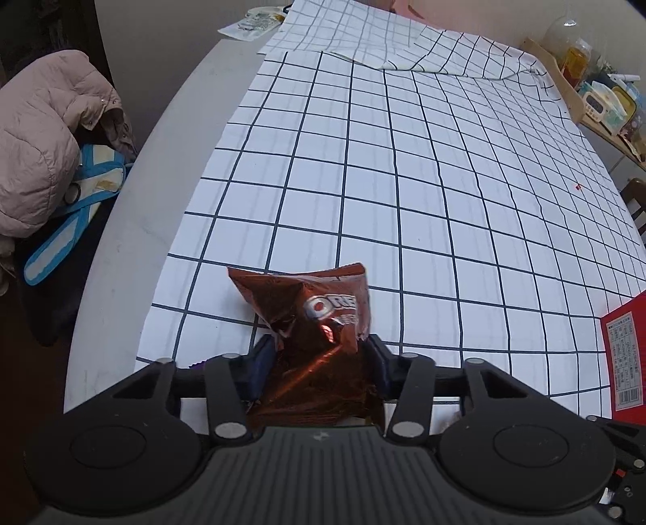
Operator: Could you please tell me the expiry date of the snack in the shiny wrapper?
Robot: I can't tell from the photo.
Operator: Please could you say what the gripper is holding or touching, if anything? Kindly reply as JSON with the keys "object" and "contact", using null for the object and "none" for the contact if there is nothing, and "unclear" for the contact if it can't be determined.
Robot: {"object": "shiny brown Oreo packet between the fingers", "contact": "unclear"}
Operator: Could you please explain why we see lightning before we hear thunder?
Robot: Light travels much faster than sound, so the flash reaches us first.
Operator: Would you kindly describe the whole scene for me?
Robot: A dark gripper reaches over a table covered with a white cloth that has a dark grid pattern, with a shiny brown packet in front of it. A pale pink puffy jacket lies to the left, and part of a red box shows at the right edge. In the background at the upper right, various bottles and other items are gathered on another surface.
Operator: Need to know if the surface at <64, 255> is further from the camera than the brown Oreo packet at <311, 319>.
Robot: yes
